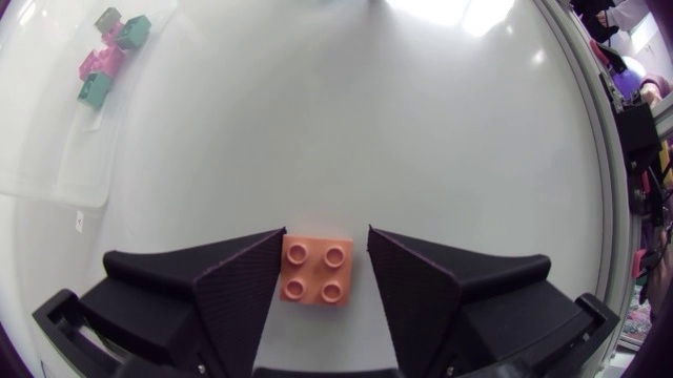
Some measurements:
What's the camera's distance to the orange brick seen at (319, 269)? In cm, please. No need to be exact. 11 cm
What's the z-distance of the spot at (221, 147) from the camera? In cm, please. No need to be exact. 14 cm
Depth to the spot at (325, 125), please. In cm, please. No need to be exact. 14 cm
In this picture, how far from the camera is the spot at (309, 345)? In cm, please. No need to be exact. 11 cm
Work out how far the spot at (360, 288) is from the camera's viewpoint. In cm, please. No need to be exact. 11 cm
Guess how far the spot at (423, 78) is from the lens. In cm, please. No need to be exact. 15 cm
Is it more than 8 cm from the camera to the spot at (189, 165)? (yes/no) yes
